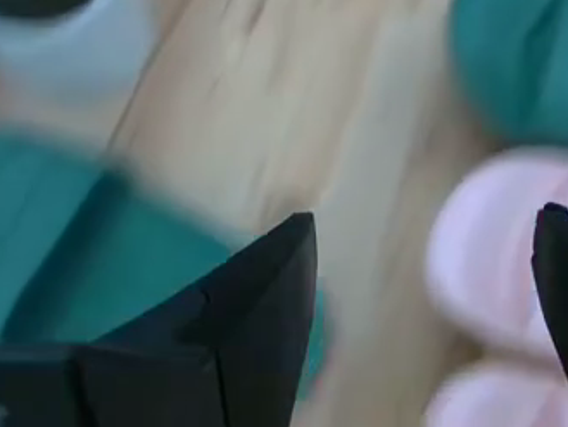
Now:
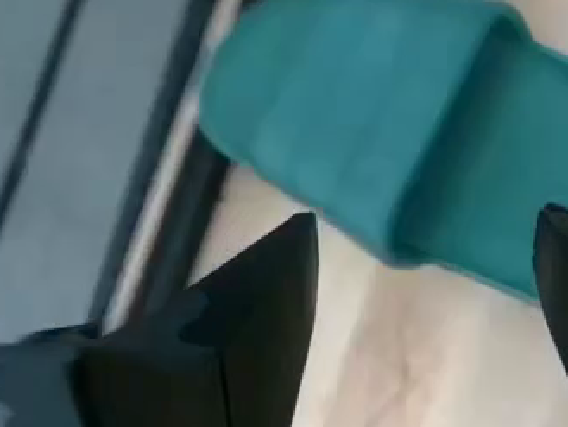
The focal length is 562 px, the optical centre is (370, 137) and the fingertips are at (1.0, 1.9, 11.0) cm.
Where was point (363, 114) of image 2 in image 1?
out of view
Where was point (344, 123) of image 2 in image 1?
out of view
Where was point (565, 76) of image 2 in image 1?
[157, 219]
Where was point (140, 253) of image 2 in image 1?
out of view
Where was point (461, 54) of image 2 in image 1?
[76, 198]
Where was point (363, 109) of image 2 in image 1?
out of view
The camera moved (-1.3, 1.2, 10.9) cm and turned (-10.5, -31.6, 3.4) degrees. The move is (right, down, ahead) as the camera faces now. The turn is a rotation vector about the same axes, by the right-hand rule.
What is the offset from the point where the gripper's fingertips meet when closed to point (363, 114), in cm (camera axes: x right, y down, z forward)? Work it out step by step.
Same point in image 1: out of view, so can't triangulate
Estimated depth ≈ 20.1 cm
Right of the camera = (x − centre x) × depth / focal length = (363 − 370) × 20.1 / 562 = -0.3 cm
Down from the camera = (y − centre y) × depth / focal length = (114 − 137) × 20.1 / 562 = -0.8 cm
Offset = (right, down, depth) − fingertips = (-0.3, -0.8, 20.1) − (1.0, 1.9, 11.0) = (-1.3, -2.7, 9.1) cm
Would closing now pinch that exact spot? no
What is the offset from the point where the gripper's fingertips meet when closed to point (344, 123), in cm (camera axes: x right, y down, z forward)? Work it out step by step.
Same point in image 1: out of view, so can't triangulate
Estimated depth ≈ 20.5 cm
Right of the camera = (x − centre x) × depth / focal length = (344 − 370) × 20.5 / 562 = -0.9 cm
Down from the camera = (y − centre y) × depth / focal length = (123 − 137) × 20.5 / 562 = -0.5 cm
Offset = (right, down, depth) − fingertips = (-0.9, -0.5, 20.5) − (1.0, 1.9, 11.0) = (-1.9, -2.4, 9.5) cm
Would closing now pinch that exact spot? no
